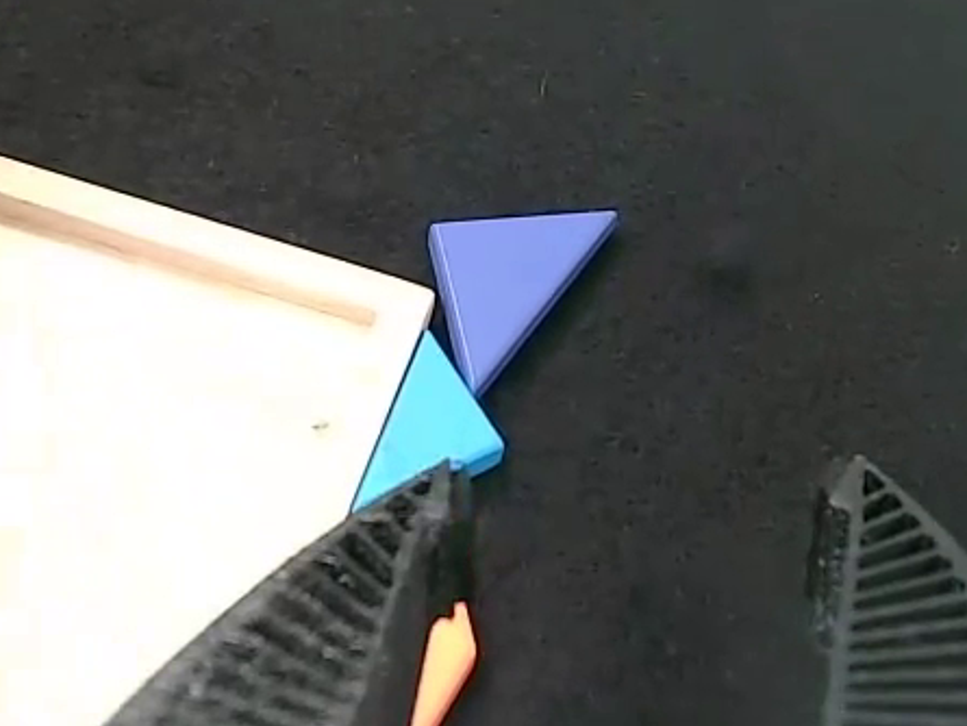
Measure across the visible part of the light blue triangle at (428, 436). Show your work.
Actual size ≈ 2.3 cm
Endpoints: (388, 420), (495, 464)
Size in pixels = sqrt((495 - 388)^2 + (464 - 420)^2) = 116 px
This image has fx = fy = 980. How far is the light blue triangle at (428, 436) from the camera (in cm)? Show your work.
Depth = focal length * actual size / size in pixels = 980 * 2.3 / 116 = 19.4 cm
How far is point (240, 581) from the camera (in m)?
0.178
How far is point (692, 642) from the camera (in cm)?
18.8
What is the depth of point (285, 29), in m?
0.266
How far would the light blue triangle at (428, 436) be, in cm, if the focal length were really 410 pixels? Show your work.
Depth = focal length * actual size / size in pixels = 410 * 2.3 / 116 = 8.1 cm
